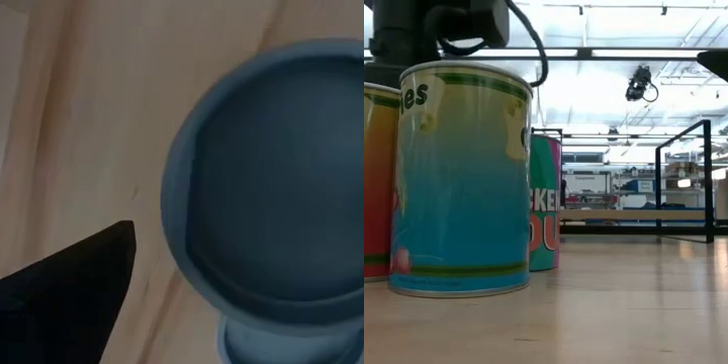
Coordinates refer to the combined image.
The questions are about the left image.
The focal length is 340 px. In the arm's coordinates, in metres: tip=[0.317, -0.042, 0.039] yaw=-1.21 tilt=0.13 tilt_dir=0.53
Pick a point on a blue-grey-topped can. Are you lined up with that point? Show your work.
Blue-grey-topped can: pixel (320, 180)
Where the gripper would land: (260, 243)
Gap right in the picture ≈ 0.012 m
Gap up in the picture ≈ 0.026 m
Picture right, in the arm's axes = (cos(yaw), sin(yaw)) = (cos(-1.21), sin(-1.21)) = (0.353, -0.936)
Picture up, in the arm's axes = (-sin(yaw), cos(yaw)) = (0.936, 0.353)
Move = gap right · picture right + gap up · picture up = 0.012 · (0.353, -0.936) + 0.026 · (0.936, 0.353) = (0.029, -0.002) m
Goal = tip + move = (0.317, -0.042) + (0.029, -0.002) = (0.346, -0.044) m
Length of the move = √(0.029² + (-0.002)²) = 0.029 m
Lined up (within 0.02 m)? 0.029 ≥ 0.02, so no
